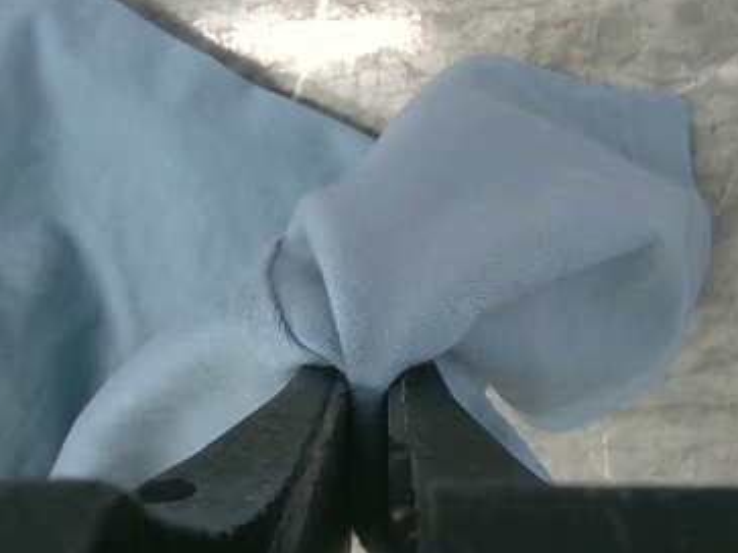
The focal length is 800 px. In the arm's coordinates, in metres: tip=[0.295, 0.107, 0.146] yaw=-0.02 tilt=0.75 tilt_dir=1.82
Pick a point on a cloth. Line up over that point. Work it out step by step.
Cloth: pixel (43, 247)
Where the gripper would land: (486, 236)
Offset right in the image ≈ -0.159 m
Offset up in the image ≈ -0.006 m
Image right, in the arm's axes = (cos(yaw), sin(yaw)) = (cos(-0.02), sin(-0.02)) = (1.000, -0.020)
Image up, in the arm's axes = (-sin(yaw), cos(yaw)) = (0.020, 1.000)
Move = offset right * image right + offset up * image up = -0.159 * (1.000, -0.020) + (-0.006) * (0.020, 1.000) = (-0.159, -0.003) m
Goal = tip + move = (0.295, 0.107) + (-0.159, -0.003) = (0.136, 0.104) m
Length of the move = sqrt((-0.159)^2 + (-0.003)^2) = 0.159 m
Lined up before the move (within 0.02 m)? 0.159 >= 0.02, so no
